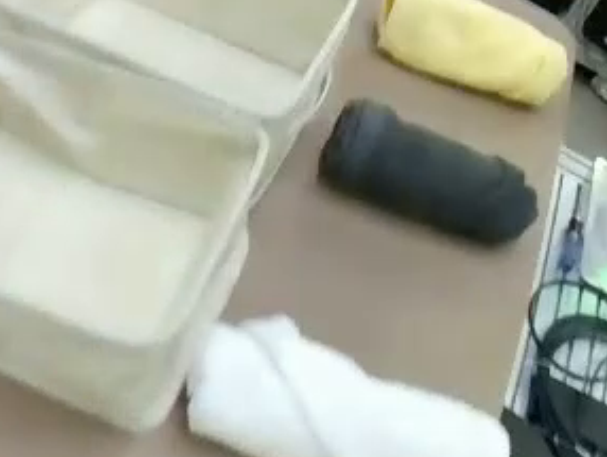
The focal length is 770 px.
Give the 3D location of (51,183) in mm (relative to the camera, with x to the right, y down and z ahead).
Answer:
(-220, -43, 654)

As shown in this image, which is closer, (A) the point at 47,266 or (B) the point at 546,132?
(A) the point at 47,266

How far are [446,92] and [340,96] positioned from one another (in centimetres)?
13.9

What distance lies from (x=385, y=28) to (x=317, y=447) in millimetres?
504

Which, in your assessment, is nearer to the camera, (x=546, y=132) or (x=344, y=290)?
(x=344, y=290)

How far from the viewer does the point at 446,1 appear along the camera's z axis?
83.7cm

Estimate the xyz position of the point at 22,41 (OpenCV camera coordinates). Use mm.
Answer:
(-225, -156, 586)

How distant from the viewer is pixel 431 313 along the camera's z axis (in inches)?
27.48

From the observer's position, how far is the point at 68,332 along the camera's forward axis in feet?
1.502

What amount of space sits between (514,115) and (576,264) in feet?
0.763

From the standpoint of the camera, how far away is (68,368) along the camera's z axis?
1.682 feet

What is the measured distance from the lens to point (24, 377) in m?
0.545

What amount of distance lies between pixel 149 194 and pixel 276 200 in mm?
121

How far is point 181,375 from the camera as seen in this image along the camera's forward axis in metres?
0.575

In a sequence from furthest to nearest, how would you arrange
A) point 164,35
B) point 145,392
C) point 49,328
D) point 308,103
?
point 164,35
point 308,103
point 145,392
point 49,328

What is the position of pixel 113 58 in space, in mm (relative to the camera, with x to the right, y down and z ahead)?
(-147, -136, 583)

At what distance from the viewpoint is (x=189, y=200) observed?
0.667 meters

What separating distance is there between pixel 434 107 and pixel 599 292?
0.351 m

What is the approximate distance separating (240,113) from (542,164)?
16.65 inches

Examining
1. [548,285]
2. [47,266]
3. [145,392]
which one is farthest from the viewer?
[548,285]

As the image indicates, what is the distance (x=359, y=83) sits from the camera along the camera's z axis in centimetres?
84.3

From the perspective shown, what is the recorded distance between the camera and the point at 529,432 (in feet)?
2.672

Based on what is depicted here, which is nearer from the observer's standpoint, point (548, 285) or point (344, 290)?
point (344, 290)
